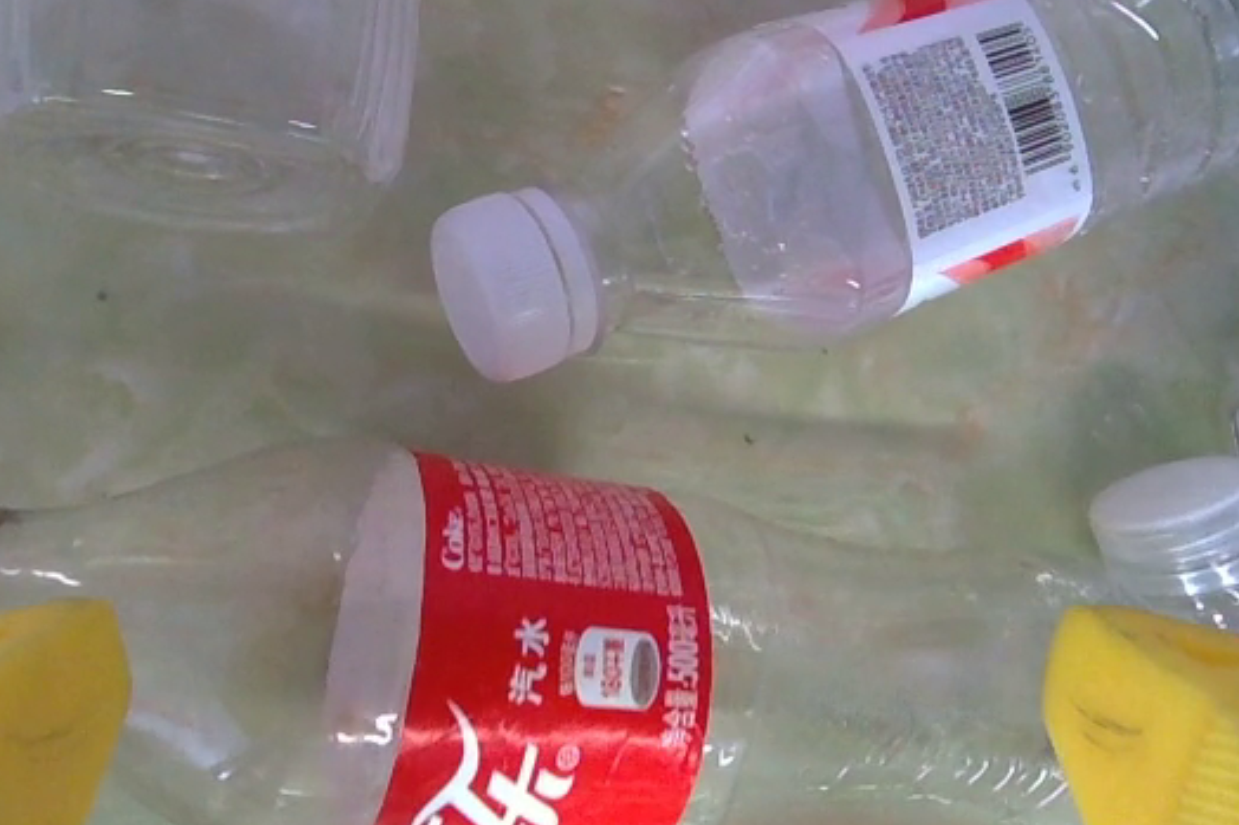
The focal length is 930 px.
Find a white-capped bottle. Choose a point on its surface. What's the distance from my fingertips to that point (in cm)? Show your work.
Where the fingertips would meet: at (582, 592), depth ~ 9.5 cm
White-capped bottle: at (868, 154), depth ~ 16.0 cm
Forward = object depth - fingertip depth = 16.0 - 9.5 = 6.5 cm
Right of the fingertips ~ 5.0 cm
Down from the fingertips ~ -5.5 cm
Straight-line distance = sqrt(forward**2 + right**2 + down**2) = sqrt(6.5**2 + 5.0**2 + (-5.5)**2) = 9.9 cm
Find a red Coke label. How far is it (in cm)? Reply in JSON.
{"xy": [563, 663], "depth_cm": 12.7}
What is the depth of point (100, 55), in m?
0.17
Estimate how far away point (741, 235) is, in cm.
16.0
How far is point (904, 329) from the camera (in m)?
0.23
